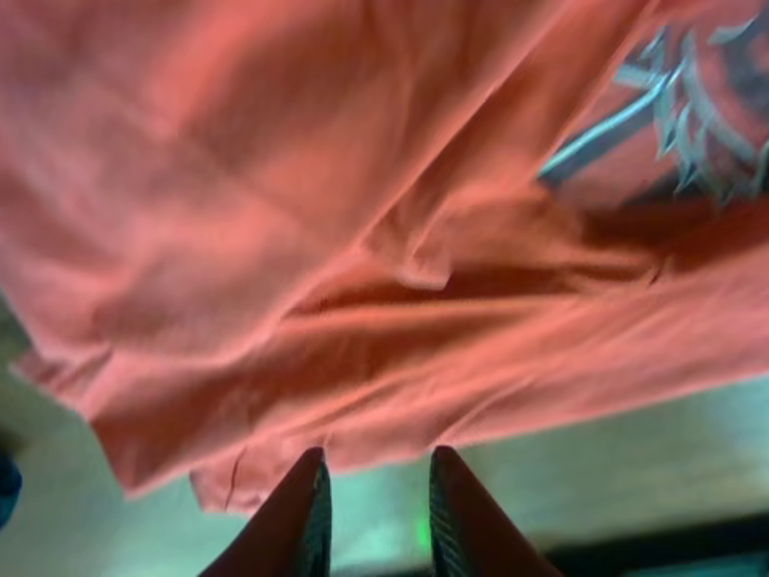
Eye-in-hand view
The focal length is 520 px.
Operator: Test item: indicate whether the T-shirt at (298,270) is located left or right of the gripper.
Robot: left
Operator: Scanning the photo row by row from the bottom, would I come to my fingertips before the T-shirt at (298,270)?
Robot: Yep
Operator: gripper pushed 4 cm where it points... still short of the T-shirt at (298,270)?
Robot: Yep
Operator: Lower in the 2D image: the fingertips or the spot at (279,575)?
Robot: The spot at (279,575)
